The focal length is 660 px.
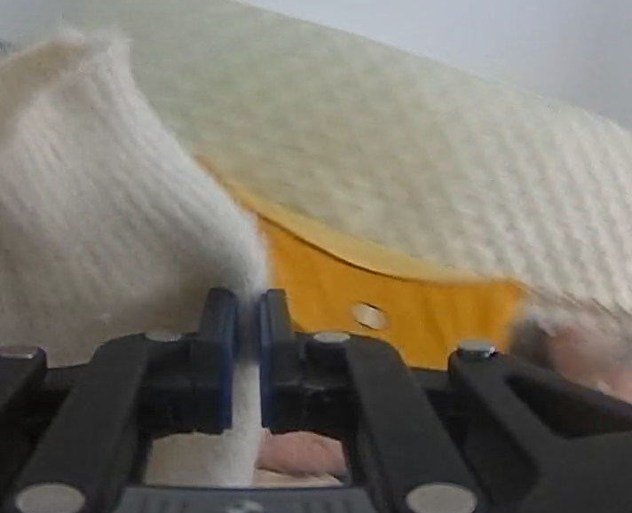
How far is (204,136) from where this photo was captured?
1201 mm

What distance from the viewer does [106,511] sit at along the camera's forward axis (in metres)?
0.064

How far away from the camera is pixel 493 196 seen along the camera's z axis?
129.0cm

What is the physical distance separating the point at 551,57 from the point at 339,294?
694mm

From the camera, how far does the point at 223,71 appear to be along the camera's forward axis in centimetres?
118.4

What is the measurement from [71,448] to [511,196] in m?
1.299

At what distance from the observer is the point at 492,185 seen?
1.285m

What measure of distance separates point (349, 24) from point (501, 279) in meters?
0.575

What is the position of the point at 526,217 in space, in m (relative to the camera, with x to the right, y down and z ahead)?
(0.426, -0.071, 1.312)

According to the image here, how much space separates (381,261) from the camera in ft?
3.887

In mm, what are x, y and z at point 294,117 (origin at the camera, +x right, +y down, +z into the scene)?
(-39, -253, 1211)

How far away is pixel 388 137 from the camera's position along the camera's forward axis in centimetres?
123.8

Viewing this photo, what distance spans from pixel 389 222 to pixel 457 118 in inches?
9.32

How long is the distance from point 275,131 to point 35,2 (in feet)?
1.871

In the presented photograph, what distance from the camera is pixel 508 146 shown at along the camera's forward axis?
4.171 feet

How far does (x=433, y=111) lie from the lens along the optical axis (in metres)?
1.238

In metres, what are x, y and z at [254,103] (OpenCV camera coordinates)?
(-0.111, -0.278, 1.199)
